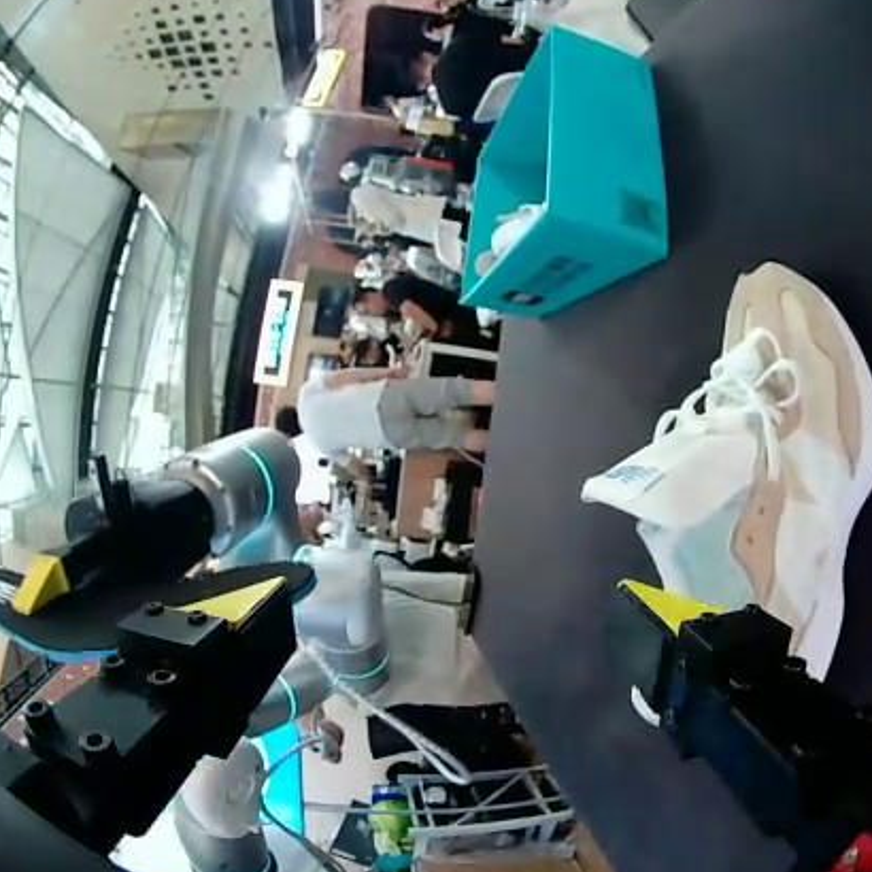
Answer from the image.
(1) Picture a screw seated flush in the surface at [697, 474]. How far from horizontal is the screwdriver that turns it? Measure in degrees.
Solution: 17°
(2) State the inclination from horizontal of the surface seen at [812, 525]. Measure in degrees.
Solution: 85°
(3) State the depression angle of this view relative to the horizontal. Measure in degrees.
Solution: 9°
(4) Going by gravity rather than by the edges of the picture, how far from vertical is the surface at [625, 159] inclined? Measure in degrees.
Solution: 1°
